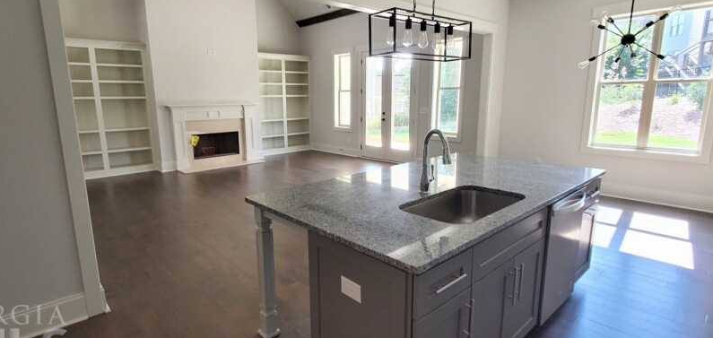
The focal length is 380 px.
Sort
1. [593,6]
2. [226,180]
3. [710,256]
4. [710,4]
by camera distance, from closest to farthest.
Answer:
[710,256] → [710,4] → [593,6] → [226,180]

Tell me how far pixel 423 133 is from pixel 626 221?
3.51 meters

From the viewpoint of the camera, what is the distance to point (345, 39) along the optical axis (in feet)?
25.6

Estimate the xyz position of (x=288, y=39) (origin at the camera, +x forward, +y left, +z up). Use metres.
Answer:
(8.70, 1.59, 2.99)

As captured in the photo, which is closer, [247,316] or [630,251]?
[247,316]

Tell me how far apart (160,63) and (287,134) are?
3.23 m

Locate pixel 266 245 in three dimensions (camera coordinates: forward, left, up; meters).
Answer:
(1.96, 0.47, -0.40)

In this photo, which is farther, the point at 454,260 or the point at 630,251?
the point at 630,251

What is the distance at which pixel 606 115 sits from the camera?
4.99m

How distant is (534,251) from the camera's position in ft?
6.30

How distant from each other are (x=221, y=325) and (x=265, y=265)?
58 cm

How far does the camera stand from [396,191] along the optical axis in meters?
2.08

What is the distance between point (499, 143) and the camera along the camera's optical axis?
19.8 ft

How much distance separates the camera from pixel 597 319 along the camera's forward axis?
2.32m

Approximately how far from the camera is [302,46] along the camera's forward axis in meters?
8.88

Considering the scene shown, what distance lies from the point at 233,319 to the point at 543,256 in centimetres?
183

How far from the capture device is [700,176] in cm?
437

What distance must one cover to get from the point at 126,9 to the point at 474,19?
18.5 ft

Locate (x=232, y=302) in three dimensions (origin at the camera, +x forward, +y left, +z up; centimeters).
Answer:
(247, 83, -89)

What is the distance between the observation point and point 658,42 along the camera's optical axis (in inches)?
175

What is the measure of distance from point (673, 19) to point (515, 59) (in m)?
1.79

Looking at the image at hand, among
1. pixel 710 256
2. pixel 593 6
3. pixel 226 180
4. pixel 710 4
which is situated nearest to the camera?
pixel 710 256

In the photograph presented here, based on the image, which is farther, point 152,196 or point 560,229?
point 152,196
